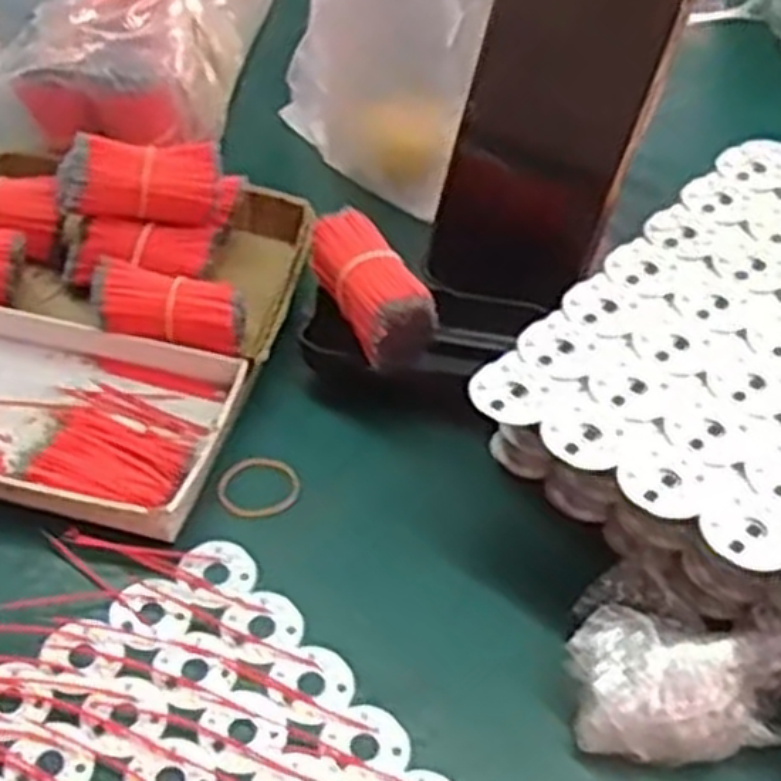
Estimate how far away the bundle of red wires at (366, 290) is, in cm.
45.8
